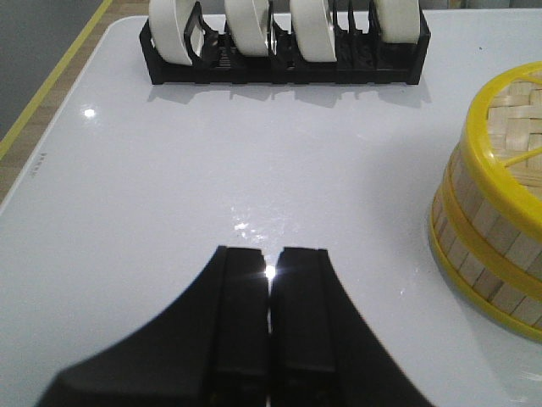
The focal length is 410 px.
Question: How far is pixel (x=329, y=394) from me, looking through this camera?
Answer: 2.8 inches.

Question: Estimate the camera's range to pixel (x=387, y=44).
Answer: 23.9 inches.

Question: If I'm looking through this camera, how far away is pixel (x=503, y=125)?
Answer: 13.1 inches.

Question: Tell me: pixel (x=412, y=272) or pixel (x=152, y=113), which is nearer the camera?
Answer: Pixel (x=412, y=272).

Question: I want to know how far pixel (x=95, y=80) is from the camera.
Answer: 25.8 inches.

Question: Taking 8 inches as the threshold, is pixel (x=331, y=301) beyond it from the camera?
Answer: No.

